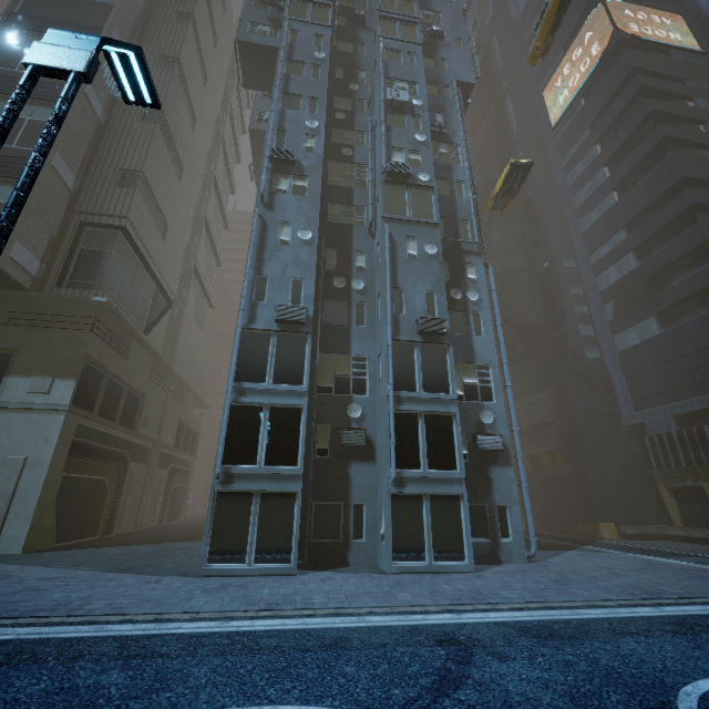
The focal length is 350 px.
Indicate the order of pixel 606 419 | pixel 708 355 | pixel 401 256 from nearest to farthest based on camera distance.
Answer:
pixel 401 256
pixel 708 355
pixel 606 419

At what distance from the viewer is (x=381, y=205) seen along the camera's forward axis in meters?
17.6

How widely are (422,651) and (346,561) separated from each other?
7.72 m

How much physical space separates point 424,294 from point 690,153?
25361 mm

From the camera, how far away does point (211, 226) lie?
38906 mm

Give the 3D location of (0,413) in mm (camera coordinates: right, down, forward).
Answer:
(-16474, 2759, 16500)

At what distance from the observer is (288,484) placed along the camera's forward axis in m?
12.3

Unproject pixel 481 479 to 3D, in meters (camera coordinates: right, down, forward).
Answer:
(5.33, 5.23, 14.88)

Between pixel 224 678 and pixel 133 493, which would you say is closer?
pixel 224 678

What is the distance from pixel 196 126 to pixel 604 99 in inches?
1438

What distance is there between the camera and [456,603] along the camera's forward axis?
27.9 feet

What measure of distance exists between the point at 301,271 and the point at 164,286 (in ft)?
57.3

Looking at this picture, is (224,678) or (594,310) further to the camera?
(594,310)

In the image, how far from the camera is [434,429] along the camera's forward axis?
14.0 m

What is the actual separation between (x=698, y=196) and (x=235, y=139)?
4981 cm

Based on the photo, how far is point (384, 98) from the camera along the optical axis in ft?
68.4

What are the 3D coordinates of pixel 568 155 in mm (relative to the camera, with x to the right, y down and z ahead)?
(21485, -19931, 35531)

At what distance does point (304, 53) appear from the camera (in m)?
21.2

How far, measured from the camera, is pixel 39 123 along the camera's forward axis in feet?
65.3

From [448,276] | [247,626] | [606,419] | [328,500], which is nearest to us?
[247,626]

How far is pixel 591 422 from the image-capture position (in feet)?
87.9

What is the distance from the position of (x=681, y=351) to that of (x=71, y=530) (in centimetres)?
3763
